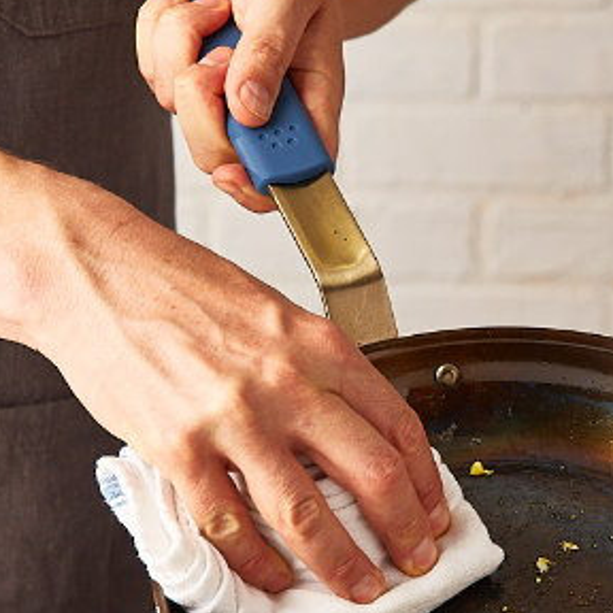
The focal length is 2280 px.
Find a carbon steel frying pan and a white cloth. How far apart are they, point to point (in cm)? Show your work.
Carbon steel frying pan: pixel (597, 594), depth ≈ 85.5 cm
White cloth: pixel (305, 592), depth ≈ 82.2 cm
Gap across the image ≈ 10.9 cm
Depth gap = 85.5 - 82.2 = 3.3 cm
Straight-line distance = √(gap across the image² + depth gap²) = √(10.9² + 3.3²) = 11.4 cm
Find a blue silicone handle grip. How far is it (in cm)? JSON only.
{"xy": [288, 116], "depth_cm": 91.7}
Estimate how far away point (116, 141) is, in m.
1.106
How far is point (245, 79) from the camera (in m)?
0.904
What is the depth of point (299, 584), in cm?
82.8
